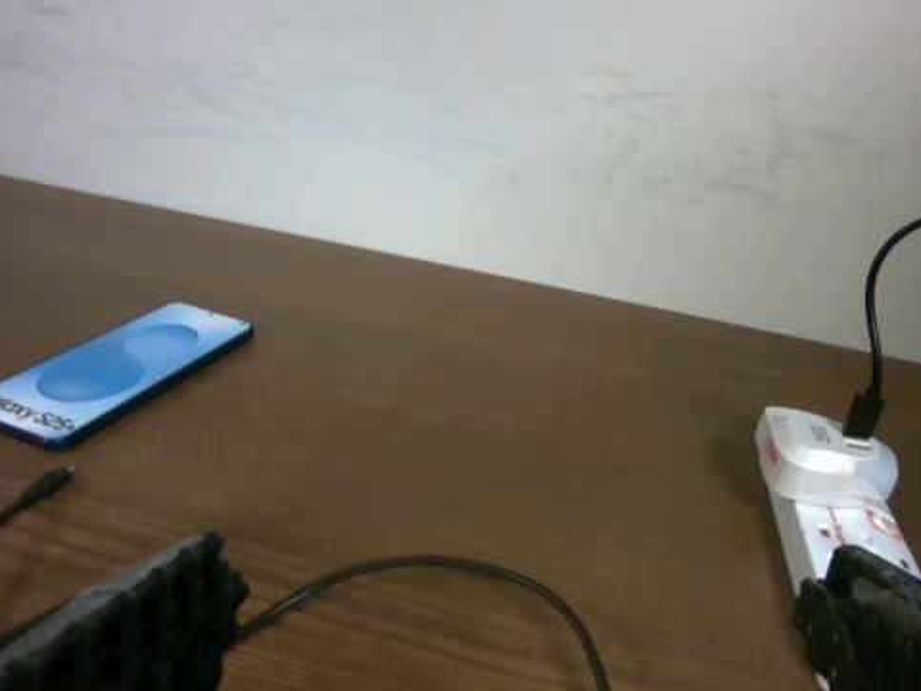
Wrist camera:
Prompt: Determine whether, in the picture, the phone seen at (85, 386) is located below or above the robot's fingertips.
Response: above

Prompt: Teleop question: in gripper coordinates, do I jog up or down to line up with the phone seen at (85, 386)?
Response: down

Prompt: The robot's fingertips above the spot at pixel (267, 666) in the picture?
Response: yes

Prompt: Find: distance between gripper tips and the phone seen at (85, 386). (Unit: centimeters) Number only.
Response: 38.1

